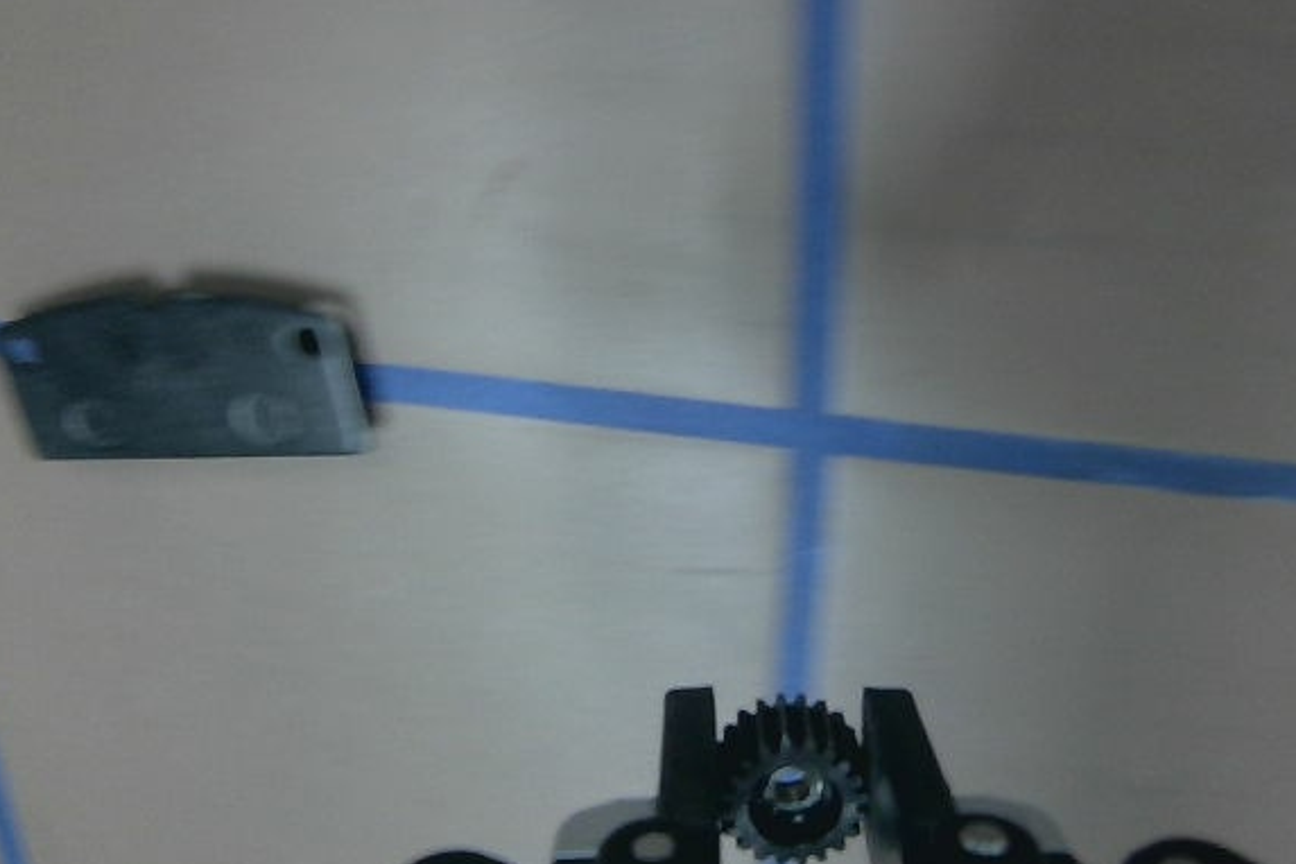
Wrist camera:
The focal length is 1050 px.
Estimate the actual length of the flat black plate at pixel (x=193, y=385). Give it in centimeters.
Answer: Somewhere around 8.4 cm.
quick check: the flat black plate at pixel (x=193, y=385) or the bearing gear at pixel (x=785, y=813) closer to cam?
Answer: That's the bearing gear.
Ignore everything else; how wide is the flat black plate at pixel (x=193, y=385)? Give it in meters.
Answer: It measures about 0.039 m.
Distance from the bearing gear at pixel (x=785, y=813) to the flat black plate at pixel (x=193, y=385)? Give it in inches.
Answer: I'd say 7.6 in.
